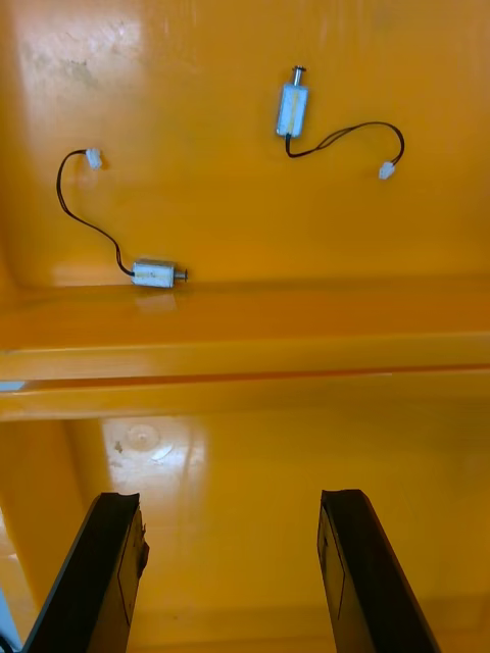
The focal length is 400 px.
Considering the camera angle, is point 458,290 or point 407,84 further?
point 458,290

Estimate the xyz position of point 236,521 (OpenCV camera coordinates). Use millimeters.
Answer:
(1, 144, 279)

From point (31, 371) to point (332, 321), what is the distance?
0.126 metres

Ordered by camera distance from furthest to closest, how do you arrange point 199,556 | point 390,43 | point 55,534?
point 199,556 > point 55,534 > point 390,43

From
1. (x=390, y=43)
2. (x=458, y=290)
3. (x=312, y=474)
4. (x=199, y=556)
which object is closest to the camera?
(x=390, y=43)

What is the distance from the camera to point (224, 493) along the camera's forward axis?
0.883 ft

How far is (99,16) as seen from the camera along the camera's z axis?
0.170 meters

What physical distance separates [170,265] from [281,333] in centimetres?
7.3

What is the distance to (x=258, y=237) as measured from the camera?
20.7 cm

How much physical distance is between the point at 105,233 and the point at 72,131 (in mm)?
49

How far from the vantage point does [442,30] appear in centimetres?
17.5

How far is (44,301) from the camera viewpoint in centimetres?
20.3

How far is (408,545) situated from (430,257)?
217mm

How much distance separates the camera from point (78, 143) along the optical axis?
18.8cm

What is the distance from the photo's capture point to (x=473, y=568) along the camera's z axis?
0.304 m

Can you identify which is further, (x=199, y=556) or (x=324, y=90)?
(x=199, y=556)

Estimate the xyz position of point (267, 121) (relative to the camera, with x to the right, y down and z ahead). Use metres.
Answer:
(0.015, -0.091, 0.187)

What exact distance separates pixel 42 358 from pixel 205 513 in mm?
177

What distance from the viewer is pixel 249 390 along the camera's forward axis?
0.167 m

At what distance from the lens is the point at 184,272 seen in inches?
8.22

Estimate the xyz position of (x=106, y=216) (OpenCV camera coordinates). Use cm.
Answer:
(-6.5, -5.0, 20.1)

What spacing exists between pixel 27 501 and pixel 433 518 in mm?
265

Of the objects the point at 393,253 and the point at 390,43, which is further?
the point at 393,253
